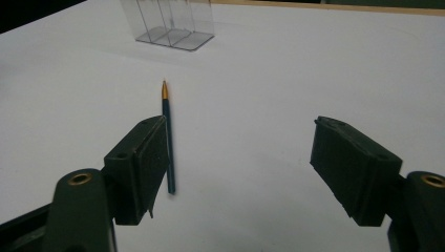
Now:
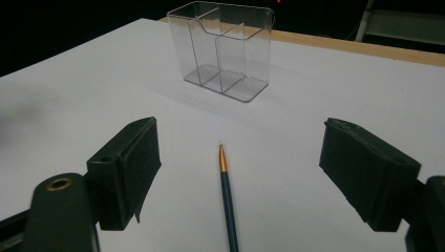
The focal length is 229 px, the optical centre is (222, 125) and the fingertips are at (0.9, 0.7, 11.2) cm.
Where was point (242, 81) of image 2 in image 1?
[189, 36]
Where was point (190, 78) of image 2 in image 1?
[141, 38]
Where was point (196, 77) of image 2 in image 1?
[147, 37]
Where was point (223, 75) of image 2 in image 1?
[171, 33]
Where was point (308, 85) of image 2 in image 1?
[251, 36]
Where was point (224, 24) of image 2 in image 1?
out of view
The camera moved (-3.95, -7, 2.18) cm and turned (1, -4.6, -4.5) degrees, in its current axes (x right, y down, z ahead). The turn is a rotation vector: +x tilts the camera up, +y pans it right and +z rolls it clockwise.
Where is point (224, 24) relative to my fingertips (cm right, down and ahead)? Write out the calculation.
Same point in image 1: out of view, so can't triangulate
Depth ≈ 31.7 cm
Right of the camera = (x - centre x) · depth / focal length = (224 - 222) · 31.7 / 229 = 0.3 cm
Down from the camera = (y - centre y) · depth / focal length = (24 - 125) · 31.7 / 229 = -14.0 cm
From the fingertips = (right, down, depth) - fingertips = (0.3, -14.0, 31.7) - (0.9, 0.7, 11.2) = (-0.6, -14.7, 20.5) cm
Would closing now pinch that exact spot? no
